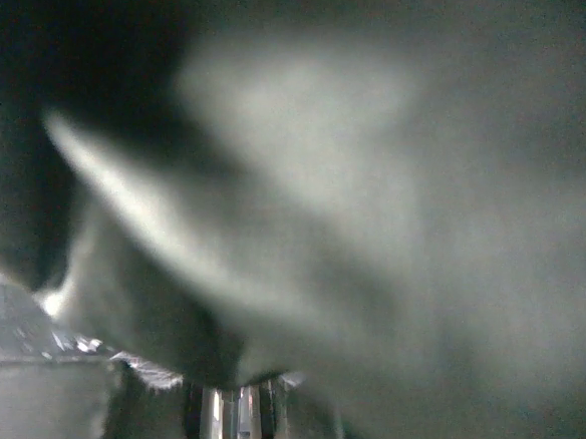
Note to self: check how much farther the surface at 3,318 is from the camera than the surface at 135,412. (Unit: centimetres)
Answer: 18.9cm.
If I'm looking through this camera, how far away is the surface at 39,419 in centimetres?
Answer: 2.8cm.
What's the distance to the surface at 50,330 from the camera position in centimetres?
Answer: 24.9cm.
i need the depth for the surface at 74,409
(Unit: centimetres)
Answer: 2.9cm.
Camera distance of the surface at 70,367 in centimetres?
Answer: 3.1cm.
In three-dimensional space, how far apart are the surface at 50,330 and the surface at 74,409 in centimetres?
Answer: 26.3cm.
